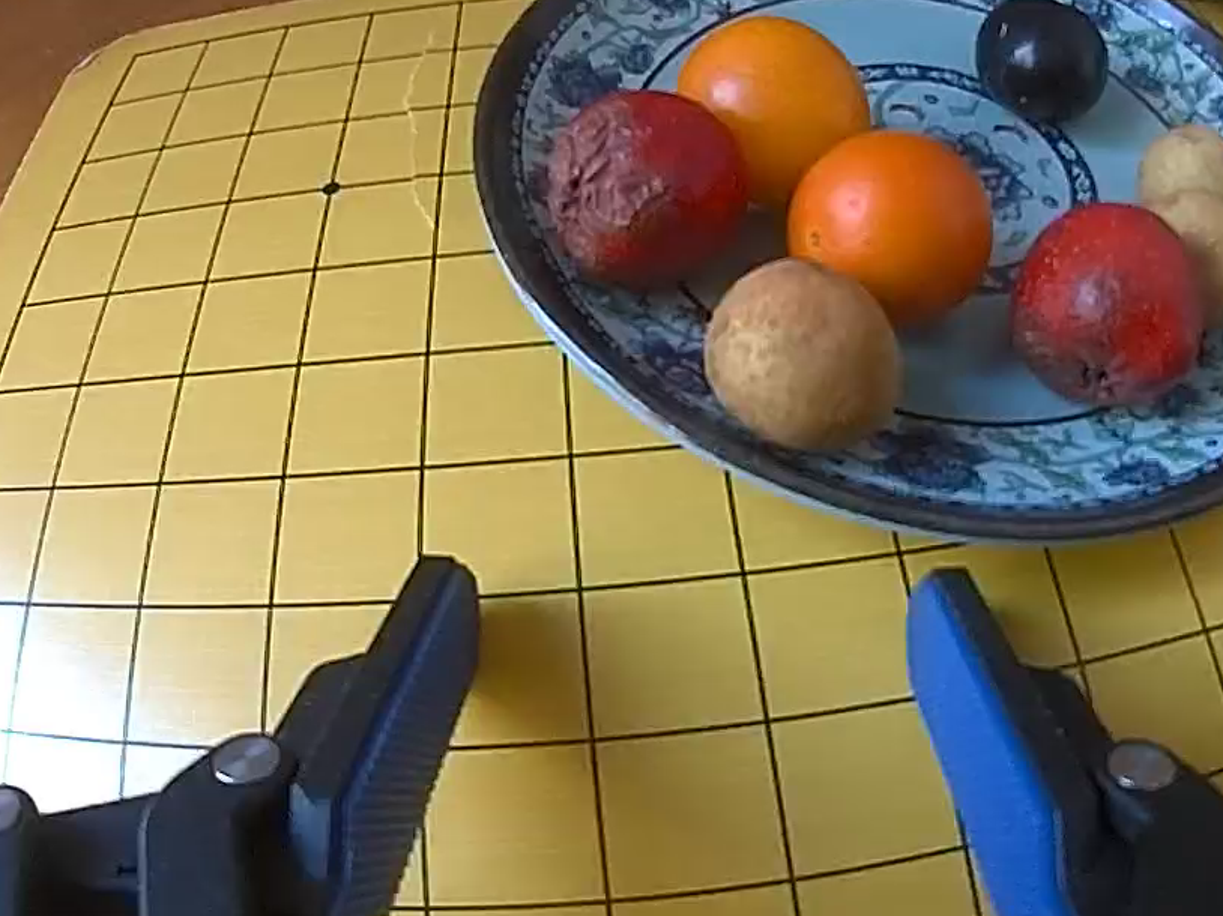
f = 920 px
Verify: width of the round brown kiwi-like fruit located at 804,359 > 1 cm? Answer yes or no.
yes
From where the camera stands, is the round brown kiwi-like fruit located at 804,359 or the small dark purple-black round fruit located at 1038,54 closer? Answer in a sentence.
When the round brown kiwi-like fruit located at 804,359 and the small dark purple-black round fruit located at 1038,54 are compared by distance to the camera, the closer is the round brown kiwi-like fruit.
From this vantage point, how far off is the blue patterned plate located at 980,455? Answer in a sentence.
The distance from the camera to the blue patterned plate located at 980,455 is 13.1 cm.
